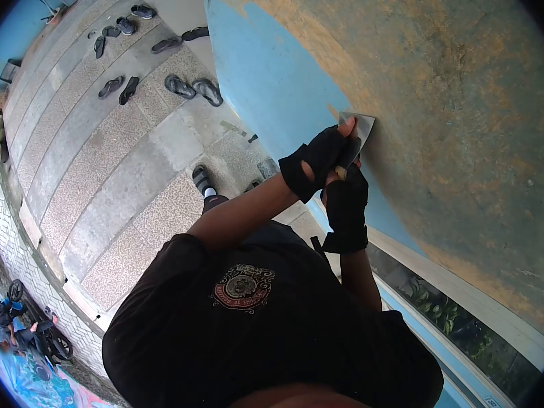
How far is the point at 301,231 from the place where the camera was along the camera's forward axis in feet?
5.656

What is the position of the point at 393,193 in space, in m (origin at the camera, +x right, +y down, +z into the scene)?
(0.240, -0.021, 0.364)

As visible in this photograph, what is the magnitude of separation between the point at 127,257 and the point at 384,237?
180.0 centimetres

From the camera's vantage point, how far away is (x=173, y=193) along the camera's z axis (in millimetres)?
1397

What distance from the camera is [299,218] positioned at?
1.612m

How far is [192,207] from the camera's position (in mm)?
1446

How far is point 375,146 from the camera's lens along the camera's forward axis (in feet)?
1.046

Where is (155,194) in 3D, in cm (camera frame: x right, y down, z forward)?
(-85.4, -6.7, 136.3)

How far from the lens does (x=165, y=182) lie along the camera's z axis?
1353 mm

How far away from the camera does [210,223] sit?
1.258 feet

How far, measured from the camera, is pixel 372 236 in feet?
2.108

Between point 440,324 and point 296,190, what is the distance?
3.434 meters

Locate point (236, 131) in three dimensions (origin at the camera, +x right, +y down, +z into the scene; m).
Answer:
(-0.241, -0.503, 1.373)

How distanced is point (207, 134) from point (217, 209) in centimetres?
114.2

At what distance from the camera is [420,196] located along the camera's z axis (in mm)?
286
